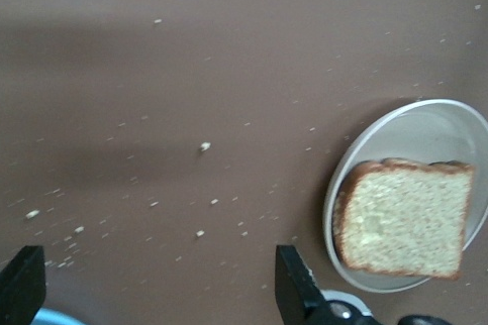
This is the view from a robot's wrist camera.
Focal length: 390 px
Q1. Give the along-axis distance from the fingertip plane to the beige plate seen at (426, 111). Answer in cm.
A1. Around 20cm.

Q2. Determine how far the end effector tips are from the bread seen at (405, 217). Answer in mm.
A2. Around 305mm.

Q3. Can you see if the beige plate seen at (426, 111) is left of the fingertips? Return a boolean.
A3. False

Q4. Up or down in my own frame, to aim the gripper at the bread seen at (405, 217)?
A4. Down.

